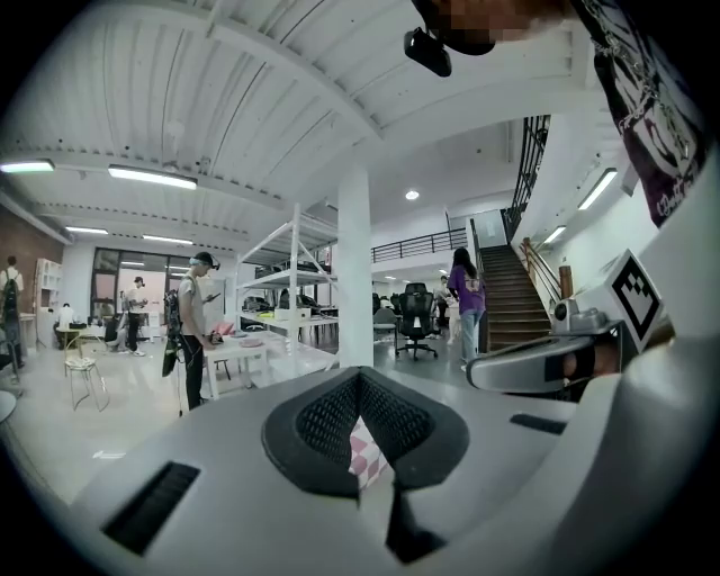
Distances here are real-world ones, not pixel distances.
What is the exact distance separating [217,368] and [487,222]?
994.7 cm

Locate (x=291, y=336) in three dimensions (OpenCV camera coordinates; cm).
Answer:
(-49.0, 38.7, 120.0)

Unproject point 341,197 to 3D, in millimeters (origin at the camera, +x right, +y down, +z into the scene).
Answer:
(-164, -917, 1641)

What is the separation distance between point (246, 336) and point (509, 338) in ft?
12.713

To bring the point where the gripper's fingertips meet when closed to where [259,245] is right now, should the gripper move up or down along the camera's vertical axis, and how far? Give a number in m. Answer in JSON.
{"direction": "up", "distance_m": 0.525}

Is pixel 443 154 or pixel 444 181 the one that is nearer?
pixel 443 154

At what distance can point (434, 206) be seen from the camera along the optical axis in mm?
6853

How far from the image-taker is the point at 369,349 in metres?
1.519

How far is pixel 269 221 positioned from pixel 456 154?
5.781 m

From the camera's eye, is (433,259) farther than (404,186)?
Yes

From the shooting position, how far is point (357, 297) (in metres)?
1.474

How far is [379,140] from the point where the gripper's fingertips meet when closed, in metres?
1.887

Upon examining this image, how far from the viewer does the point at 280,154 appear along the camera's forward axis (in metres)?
1.625

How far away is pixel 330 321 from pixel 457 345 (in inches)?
102.12

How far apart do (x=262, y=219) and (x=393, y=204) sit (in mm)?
5523

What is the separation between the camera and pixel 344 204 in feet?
5.257

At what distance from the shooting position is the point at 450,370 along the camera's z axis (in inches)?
75.22

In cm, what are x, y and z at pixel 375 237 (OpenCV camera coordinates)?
(86.8, -231.2, 800.9)

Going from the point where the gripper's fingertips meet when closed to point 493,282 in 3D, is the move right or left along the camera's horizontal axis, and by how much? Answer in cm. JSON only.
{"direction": "right", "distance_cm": 343.0}

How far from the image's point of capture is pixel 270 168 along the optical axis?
182.7 centimetres

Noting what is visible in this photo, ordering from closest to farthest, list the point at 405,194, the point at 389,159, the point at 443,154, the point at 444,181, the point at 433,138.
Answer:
1. the point at 433,138
2. the point at 389,159
3. the point at 443,154
4. the point at 444,181
5. the point at 405,194

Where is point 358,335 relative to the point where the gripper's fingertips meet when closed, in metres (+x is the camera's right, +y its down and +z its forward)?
(0.001, 0.388, 1.339)

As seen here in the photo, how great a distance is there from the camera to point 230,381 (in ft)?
6.308

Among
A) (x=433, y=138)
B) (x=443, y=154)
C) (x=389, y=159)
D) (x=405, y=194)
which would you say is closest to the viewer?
(x=433, y=138)

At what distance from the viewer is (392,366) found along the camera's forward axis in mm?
2259

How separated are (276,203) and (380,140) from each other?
1.954 meters

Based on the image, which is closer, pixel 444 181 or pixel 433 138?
pixel 433 138
